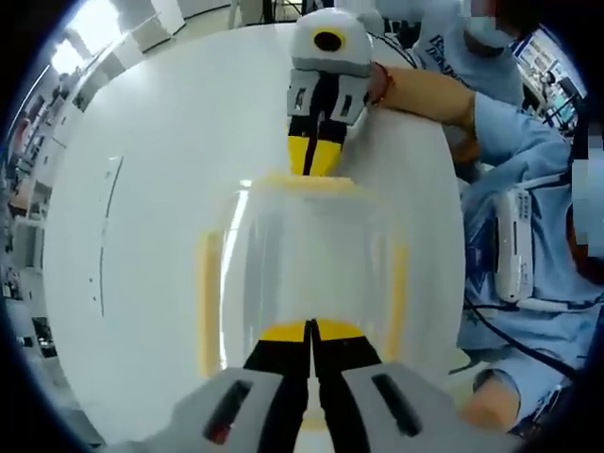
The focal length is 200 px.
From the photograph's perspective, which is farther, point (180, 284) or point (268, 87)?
point (268, 87)

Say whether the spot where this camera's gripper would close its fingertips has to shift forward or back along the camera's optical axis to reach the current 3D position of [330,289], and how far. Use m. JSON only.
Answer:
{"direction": "forward", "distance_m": 0.075}

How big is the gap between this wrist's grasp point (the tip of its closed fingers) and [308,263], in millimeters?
82

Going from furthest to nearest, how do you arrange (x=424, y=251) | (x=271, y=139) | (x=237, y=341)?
(x=271, y=139)
(x=424, y=251)
(x=237, y=341)

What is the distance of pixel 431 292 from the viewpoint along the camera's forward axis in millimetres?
198

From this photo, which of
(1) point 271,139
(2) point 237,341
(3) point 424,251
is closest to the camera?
(2) point 237,341

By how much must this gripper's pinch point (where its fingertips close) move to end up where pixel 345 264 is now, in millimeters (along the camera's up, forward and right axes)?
(9, 81, 43)

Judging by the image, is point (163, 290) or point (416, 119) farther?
point (416, 119)

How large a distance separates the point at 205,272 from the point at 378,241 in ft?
0.65

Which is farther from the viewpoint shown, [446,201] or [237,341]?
[446,201]

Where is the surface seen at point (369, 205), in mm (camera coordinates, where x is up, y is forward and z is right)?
(23, 219, 71)

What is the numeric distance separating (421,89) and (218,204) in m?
0.33

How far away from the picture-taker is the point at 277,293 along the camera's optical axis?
19.8 cm

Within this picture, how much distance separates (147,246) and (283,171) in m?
0.21

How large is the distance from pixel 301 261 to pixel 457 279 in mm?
206

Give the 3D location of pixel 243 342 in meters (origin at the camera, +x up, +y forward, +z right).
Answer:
(-0.129, 0.186, -0.070)

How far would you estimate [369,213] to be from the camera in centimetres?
21.7

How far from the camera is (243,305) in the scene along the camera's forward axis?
195 mm

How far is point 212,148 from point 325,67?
0.572 feet

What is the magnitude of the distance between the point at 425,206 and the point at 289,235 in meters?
0.17

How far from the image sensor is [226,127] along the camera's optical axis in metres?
0.24

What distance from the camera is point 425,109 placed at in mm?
233

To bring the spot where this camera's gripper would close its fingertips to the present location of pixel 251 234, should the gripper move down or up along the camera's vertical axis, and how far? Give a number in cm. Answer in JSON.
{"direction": "up", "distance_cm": 4.0}

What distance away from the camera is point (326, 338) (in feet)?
0.26

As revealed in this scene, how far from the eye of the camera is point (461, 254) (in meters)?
0.21

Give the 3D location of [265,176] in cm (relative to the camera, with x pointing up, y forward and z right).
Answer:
(5.6, 22.4, -4.8)

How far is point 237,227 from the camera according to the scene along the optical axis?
8.34 inches
